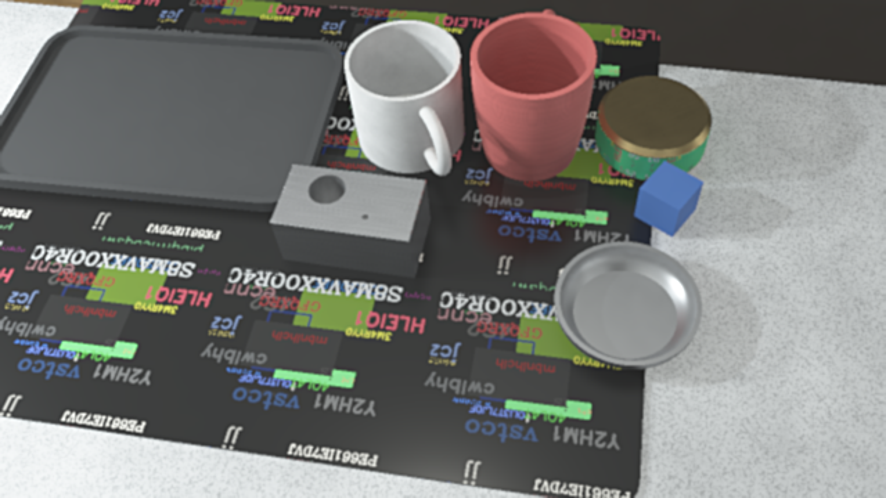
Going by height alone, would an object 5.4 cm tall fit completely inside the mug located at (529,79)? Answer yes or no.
Yes.
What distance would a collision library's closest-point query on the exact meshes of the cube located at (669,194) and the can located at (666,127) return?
0.4 cm.
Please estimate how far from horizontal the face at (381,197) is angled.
0 deg.
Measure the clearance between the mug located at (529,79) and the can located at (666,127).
1.1 cm.
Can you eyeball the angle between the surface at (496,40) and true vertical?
1 deg.
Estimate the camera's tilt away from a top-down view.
35 deg.
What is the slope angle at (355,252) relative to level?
90 deg.
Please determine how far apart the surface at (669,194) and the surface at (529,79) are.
14.8 cm.
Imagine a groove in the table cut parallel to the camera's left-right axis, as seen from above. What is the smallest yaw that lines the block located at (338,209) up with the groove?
12 deg.
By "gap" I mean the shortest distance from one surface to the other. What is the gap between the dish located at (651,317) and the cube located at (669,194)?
2.8 cm.
